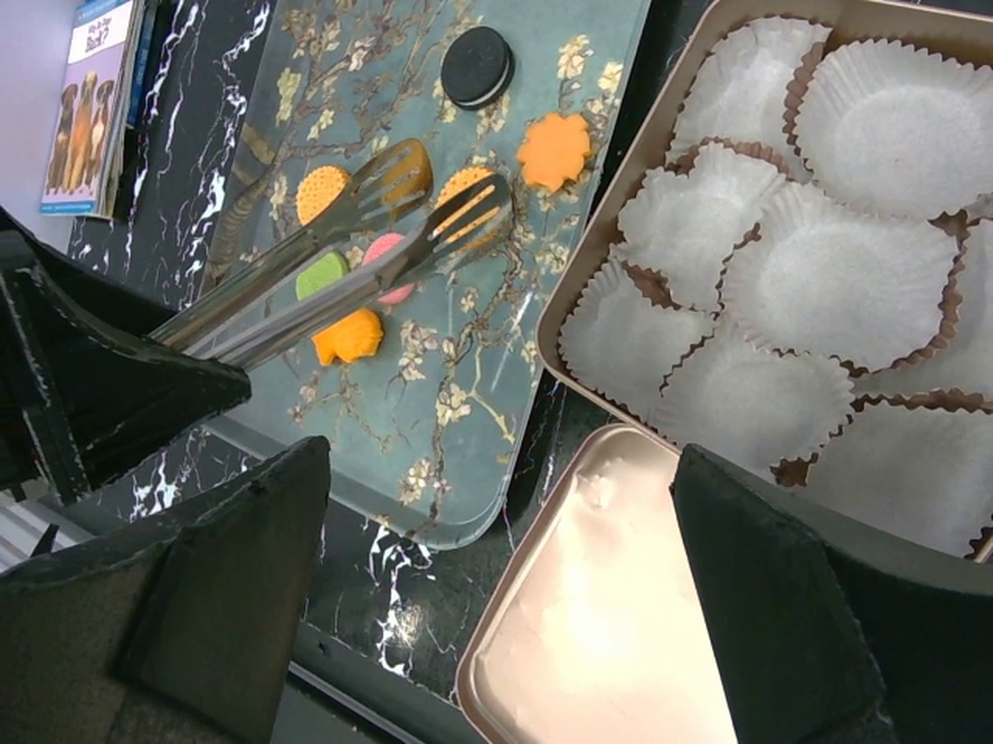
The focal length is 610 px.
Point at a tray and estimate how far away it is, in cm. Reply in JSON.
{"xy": [567, 657], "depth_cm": 31.3}
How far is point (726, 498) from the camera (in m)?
0.11
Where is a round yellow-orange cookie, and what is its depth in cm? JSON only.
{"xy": [326, 182], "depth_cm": 41.1}
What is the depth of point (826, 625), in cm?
7.9
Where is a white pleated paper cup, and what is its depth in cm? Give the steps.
Location: (894, 120)
Endpoints: (894, 42), (894, 214)
Apparent size = 214 - 42 = 172 px
Physical size ≈ 6.7 cm
Depth = focal length · physical size / apparent size = 610 · 6.7 / 172 = 23.8 cm
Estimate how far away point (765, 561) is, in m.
0.10
